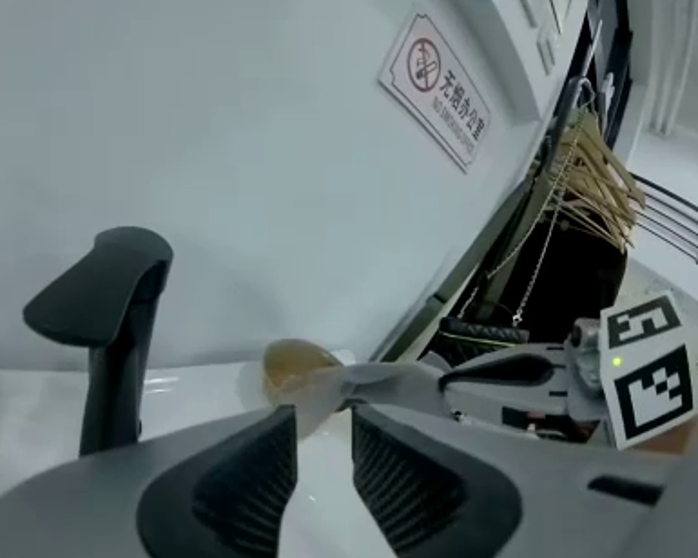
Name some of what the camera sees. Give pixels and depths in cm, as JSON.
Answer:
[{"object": "black faucet", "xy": [111, 334], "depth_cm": 6.6}]

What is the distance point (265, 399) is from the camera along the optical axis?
0.290 meters

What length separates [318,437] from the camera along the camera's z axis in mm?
308

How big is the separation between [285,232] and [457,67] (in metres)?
0.337

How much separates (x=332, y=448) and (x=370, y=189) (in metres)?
0.325

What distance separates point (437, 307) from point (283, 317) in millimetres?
325

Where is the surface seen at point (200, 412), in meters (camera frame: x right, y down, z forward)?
(-0.145, 0.134, 0.233)

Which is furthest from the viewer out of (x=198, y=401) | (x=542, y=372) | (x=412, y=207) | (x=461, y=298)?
(x=461, y=298)

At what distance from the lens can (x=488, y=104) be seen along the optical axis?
0.400 meters

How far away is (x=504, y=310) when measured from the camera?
0.547 metres

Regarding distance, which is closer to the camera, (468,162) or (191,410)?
(191,410)

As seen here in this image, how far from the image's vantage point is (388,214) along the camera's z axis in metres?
0.377

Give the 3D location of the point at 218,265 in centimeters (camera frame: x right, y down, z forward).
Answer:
(-13.0, -1.4, 25.5)

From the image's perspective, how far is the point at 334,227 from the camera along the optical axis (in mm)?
327

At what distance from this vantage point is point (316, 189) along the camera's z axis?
0.936 ft

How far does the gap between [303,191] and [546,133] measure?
54.1 cm

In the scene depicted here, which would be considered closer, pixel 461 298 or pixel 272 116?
pixel 272 116

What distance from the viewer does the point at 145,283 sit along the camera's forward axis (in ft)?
0.420
